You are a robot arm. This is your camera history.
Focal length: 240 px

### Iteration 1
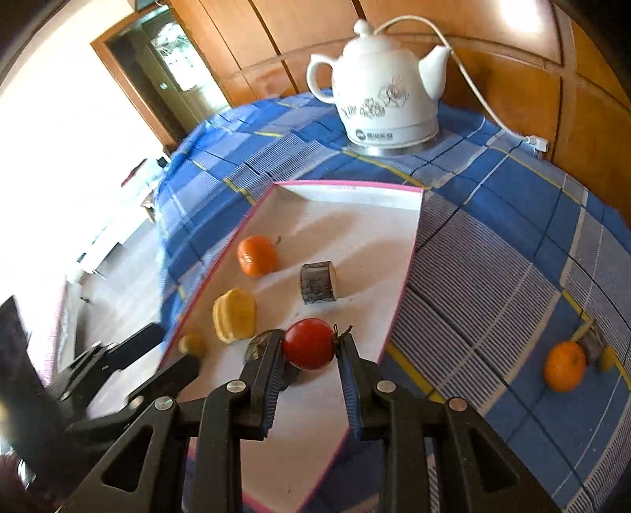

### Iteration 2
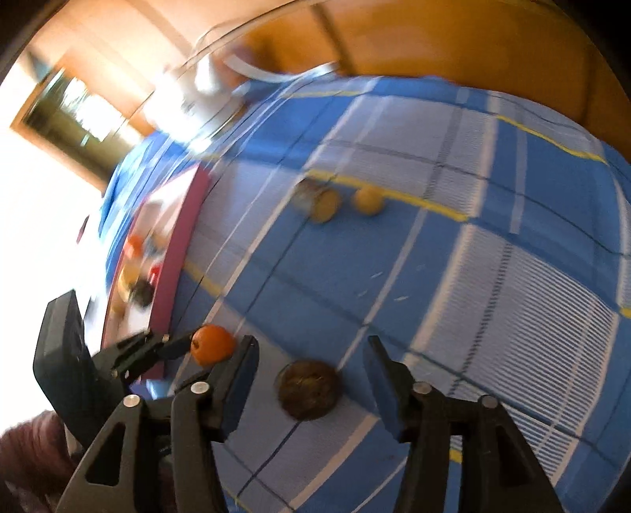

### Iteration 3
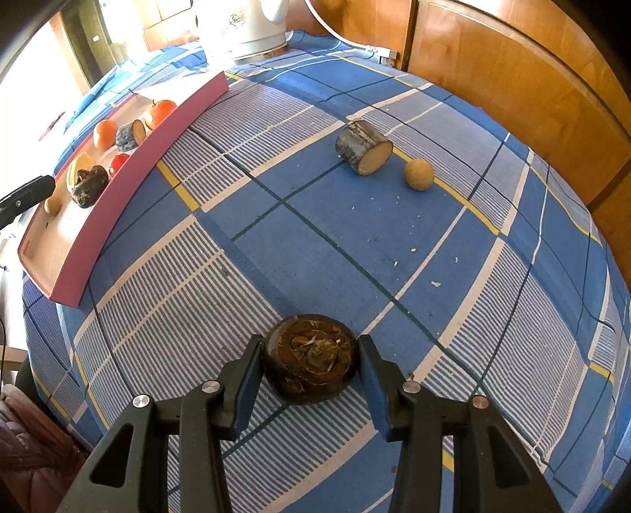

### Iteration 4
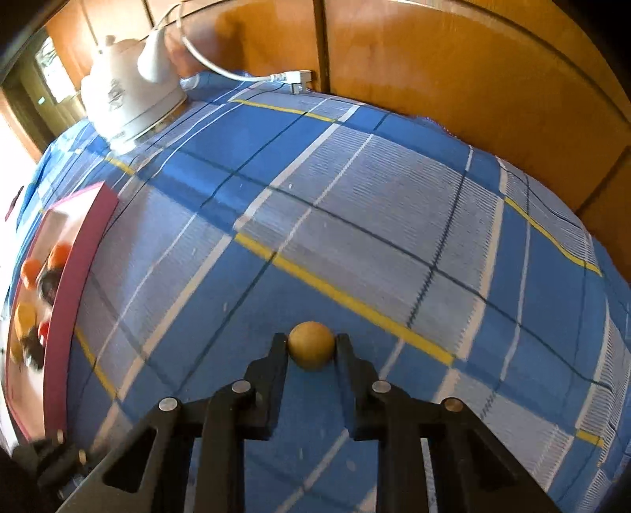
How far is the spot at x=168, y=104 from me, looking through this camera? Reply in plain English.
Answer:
It's 9.2 inches away.
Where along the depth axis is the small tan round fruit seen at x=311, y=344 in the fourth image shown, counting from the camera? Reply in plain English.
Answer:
Roughly 4.3 inches from the viewpoint.
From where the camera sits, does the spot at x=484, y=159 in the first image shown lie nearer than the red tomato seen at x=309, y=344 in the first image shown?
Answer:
no
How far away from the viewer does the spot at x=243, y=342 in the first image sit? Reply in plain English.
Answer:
That's 8.5 inches.
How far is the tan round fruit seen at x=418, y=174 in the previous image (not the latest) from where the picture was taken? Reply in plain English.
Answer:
That's 6.0 inches.
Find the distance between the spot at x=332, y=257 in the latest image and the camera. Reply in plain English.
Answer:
Approximately 6.0 inches.
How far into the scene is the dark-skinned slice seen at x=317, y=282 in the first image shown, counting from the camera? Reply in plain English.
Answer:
Approximately 7.4 inches.
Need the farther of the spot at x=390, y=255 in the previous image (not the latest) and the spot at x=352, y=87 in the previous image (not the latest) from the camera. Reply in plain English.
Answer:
That's the spot at x=352, y=87 in the previous image (not the latest).
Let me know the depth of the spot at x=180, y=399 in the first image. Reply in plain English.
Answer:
The depth is 8.1 inches.
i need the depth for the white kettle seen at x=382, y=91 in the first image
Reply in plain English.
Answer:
The white kettle seen at x=382, y=91 in the first image sits about 8.7 inches away.
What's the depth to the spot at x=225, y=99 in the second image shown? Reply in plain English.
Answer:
The spot at x=225, y=99 in the second image shown sits about 13.1 inches away.
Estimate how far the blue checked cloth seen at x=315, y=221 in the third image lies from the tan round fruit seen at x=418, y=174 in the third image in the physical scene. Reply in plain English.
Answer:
The distance is about 3.3 inches.
